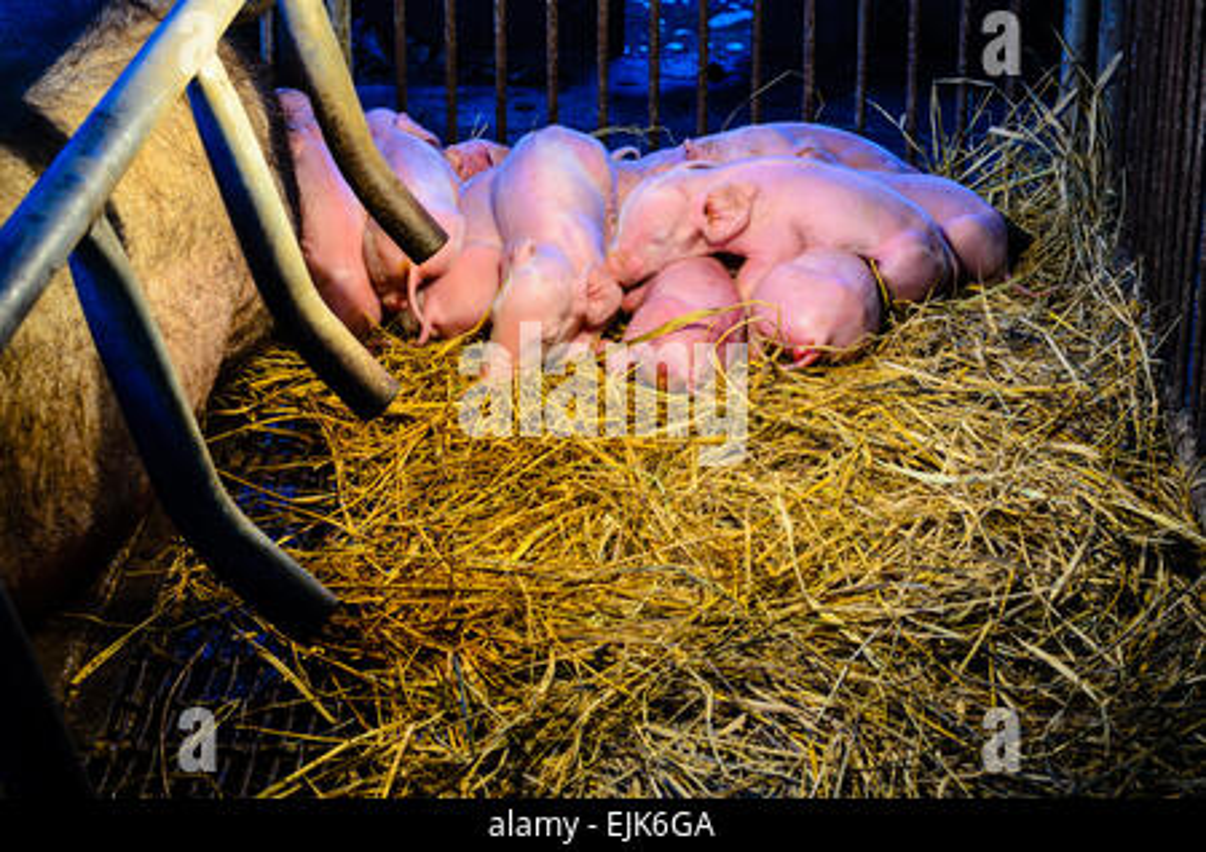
Prompt: How much does the group of piglets measure along its longest side?
a. 1.17 m
b. 0.64 m
Response: b

Prompt: Looking at this picture, how long is the piglet @ x=778, y=223?
a. 0.15 m
b. 0.07 m
c. 0.29 m
d. 0.04 m
Response: c

Prompt: please estimate depth for the group of piglets
a. 0.90 m
b. 0.50 m
c. 1.62 m
d. 2.91 m
Response: c

Prompt: How far do you reckon the piglet @ x=778, y=223 is from the group of piglets @ x=644, y=242?
a. 0.06 m
b. 0.25 m
c. 0.12 m
d. 0.51 m
Response: c

